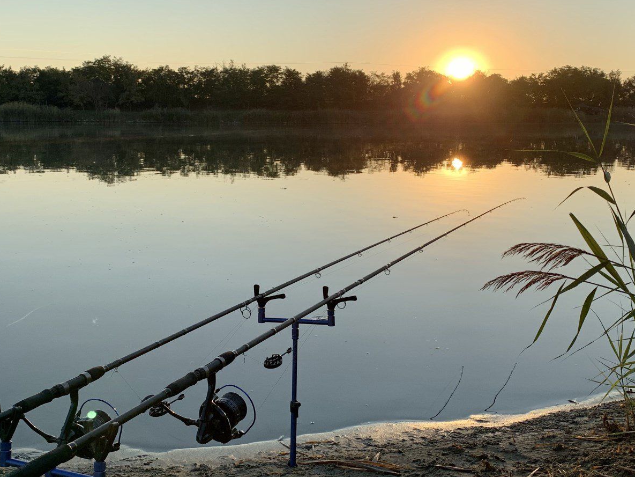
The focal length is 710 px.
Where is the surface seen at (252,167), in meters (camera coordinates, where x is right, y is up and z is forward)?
(-2.08, 2.24, 22.29)

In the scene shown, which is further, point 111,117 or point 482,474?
point 111,117

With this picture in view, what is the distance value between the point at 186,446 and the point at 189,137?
38252mm

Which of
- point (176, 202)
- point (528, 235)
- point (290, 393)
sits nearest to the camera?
point (290, 393)

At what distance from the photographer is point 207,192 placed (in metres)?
16.0

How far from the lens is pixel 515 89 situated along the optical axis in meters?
73.9

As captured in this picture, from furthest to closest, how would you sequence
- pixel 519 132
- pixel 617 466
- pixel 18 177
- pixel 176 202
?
1. pixel 519 132
2. pixel 18 177
3. pixel 176 202
4. pixel 617 466

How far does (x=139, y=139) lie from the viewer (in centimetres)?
3837

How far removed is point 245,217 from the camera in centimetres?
1250

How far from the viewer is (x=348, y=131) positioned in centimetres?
5362

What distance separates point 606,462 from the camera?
360cm

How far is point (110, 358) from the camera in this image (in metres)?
5.64

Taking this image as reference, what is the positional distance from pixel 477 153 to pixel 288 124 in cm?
3217

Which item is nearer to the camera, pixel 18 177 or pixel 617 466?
pixel 617 466

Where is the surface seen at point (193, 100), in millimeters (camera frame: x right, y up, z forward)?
(-13868, 15400, 78442)

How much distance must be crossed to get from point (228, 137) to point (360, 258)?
34.5 m

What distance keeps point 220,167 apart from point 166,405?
19827 mm

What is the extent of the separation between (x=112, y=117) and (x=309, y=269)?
183ft

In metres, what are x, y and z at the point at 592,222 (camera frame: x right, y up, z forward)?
(4.97, 0.29, 13.14)

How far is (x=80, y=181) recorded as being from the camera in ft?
58.6

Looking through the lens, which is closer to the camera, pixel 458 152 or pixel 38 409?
pixel 38 409

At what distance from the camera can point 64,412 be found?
4761mm

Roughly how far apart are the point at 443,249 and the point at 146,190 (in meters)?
8.26
